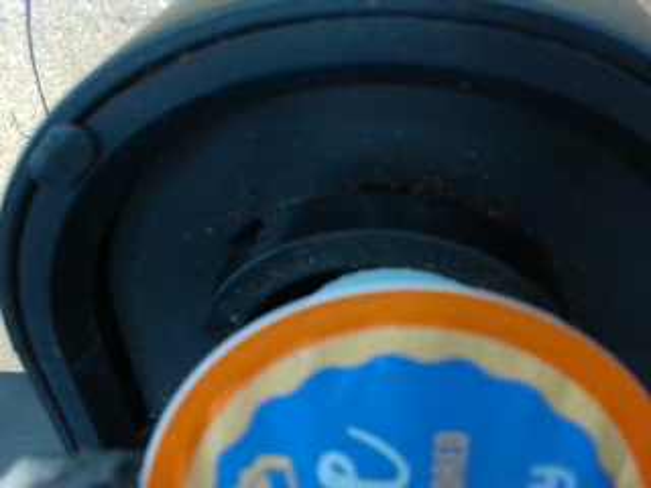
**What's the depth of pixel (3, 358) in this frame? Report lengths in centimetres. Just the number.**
54.7

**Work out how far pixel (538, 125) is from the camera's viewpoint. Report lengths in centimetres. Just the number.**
7.5

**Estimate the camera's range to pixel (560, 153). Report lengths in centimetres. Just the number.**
7.8

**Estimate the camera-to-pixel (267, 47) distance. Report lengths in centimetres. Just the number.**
6.8

